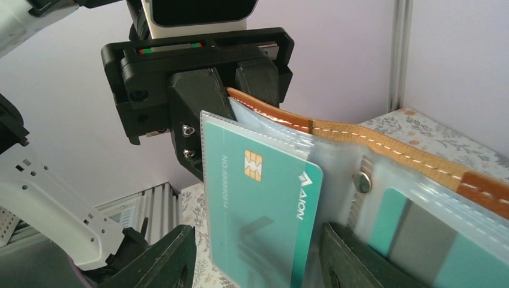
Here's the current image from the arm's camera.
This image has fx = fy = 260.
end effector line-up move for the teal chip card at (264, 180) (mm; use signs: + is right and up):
(+1, +22)
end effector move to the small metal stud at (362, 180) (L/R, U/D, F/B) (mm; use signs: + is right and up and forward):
(+29, +31, -8)
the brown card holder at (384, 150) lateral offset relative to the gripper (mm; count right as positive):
+33
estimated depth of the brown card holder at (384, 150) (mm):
69
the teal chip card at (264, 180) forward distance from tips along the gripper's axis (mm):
5
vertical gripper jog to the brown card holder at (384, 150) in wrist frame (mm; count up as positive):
+41
